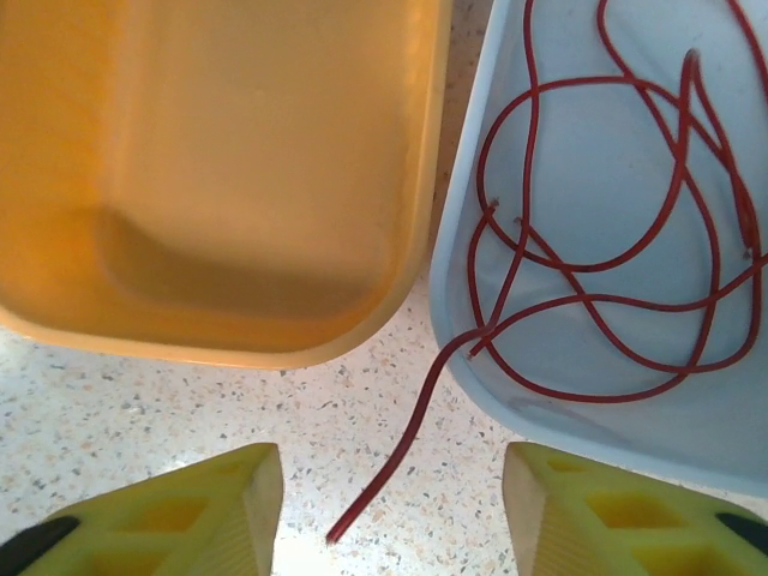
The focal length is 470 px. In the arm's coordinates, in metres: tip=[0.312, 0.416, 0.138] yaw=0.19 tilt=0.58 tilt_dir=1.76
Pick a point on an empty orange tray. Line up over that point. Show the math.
Empty orange tray: at (240, 145)
Where the gripper would land: (392, 402)
Gap right in the image ~ -0.069 m
Gap up in the image ~ 0.118 m
Image right, in the arm's axes = (cos(yaw), sin(yaw)) = (cos(0.19), sin(0.19)) = (0.982, 0.189)
Image up, in the arm's axes = (-sin(yaw), cos(yaw)) = (-0.189, 0.982)
Move = gap right * image right + gap up * image up = -0.069 * (0.982, 0.189) + 0.118 * (-0.189, 0.982) = (-0.090, 0.103) m
Target = tip + move = (0.312, 0.416) + (-0.090, 0.103) = (0.222, 0.519) m
Distance to move = sqrt((-0.090)**2 + 0.103**2) = 0.137 m
Already lined up (within 0.02 m)? 0.137 >= 0.02, so no
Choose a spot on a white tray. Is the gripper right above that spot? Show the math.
White tray: at (720, 443)
Where the gripper would land: (392, 402)
Gap right in the image ~ 0.123 m
Gap up in the image ~ -0.013 m
Image right, in the arm's axes = (cos(yaw), sin(yaw)) = (cos(0.19), sin(0.19)) = (0.982, 0.189)
Image up, in the arm's axes = (-sin(yaw), cos(yaw)) = (-0.189, 0.982)
Move = gap right * image right + gap up * image up = 0.123 * (0.982, 0.189) + (-0.013) * (-0.189, 0.982) = (0.123, 0.010) m
Target = tip + move = (0.312, 0.416) + (0.123, 0.010) = (0.435, 0.426) m
Distance to move = sqrt(0.123**2 + 0.010**2) = 0.123 m
Lined up (within 0.02 m)? 0.123 >= 0.02, so no
